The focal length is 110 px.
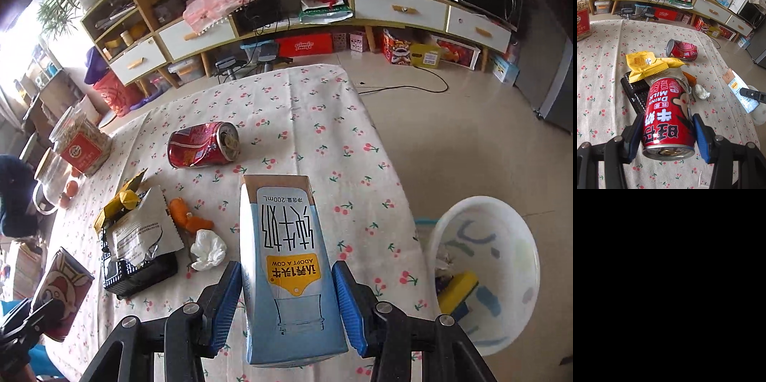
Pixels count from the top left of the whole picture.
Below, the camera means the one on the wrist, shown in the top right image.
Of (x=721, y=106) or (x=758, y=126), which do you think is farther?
(x=758, y=126)

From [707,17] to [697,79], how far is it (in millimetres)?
1109

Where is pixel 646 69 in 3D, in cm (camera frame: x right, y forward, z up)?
(-4.3, 19.0, 4.2)

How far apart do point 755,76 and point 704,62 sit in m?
1.300

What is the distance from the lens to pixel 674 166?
189 mm

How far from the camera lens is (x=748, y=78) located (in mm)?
1074

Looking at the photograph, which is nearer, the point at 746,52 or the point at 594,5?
the point at 594,5

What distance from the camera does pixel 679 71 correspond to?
239 mm

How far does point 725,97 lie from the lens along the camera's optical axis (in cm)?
31.6

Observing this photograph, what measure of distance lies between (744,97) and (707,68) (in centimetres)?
15.9

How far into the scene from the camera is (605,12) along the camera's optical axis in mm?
792

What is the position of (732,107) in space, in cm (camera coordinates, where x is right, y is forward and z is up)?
(18.4, 30.9, -4.1)

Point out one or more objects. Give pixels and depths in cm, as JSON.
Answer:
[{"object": "table", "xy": [579, 101], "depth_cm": 17.6}]

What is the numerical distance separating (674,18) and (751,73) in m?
1.133

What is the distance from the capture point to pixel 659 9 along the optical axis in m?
0.917

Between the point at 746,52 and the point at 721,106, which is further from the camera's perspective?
the point at 746,52

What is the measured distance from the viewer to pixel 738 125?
286mm

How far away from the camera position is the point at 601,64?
0.748ft
